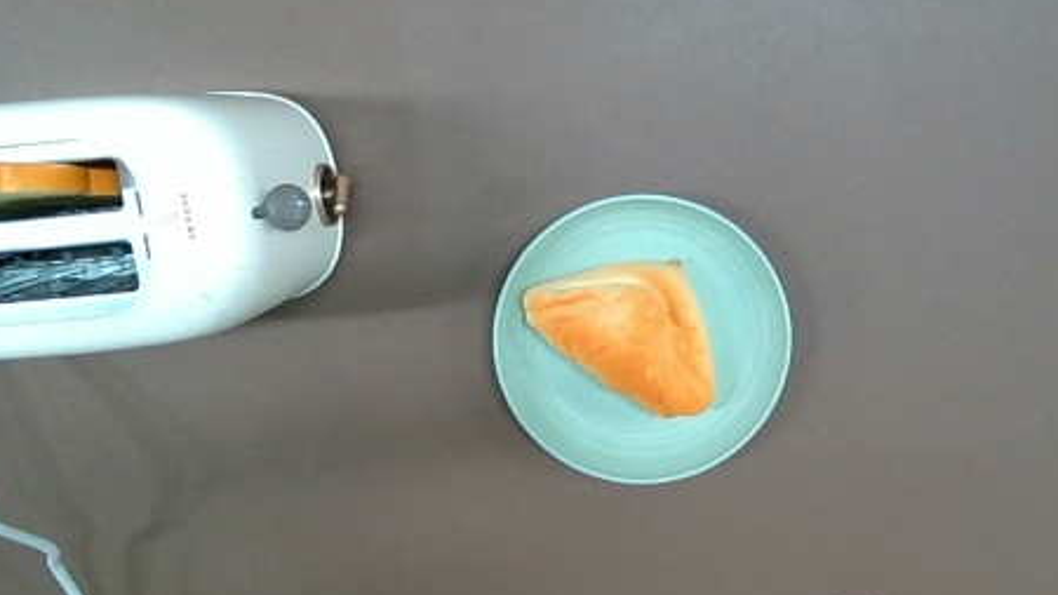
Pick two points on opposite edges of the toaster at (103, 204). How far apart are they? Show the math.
Physical size ≈ 12.8 cm
Opposite edges: (96, 97), (114, 350)
Size in the image = √((114 - 96)² + (350 - 97)²) = 254 px
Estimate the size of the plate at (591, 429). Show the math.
Physical size ≈ 20.0 cm
Opposite edges: (494, 339), (791, 339)
Size in the image = 791 - 494 = 297 px
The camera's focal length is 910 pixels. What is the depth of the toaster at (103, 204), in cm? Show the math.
Depth = focal length × physical size / size in the image = 910 × 12.8 / 254 = 45.9 cm
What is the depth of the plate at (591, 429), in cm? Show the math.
Depth = focal length × physical size / size in the image = 910 × 20.0 / 297 = 61.3 cm
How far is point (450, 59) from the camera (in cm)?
59.3
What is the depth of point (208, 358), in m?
0.629
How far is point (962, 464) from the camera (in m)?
0.651
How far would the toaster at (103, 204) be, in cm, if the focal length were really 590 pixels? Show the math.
Depth = focal length × physical size / size in the image = 590 × 12.8 / 254 = 29.7 cm
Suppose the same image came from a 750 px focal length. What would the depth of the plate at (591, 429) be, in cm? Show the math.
Depth = focal length × physical size / size in the image = 750 × 20.0 / 297 = 50.5 cm
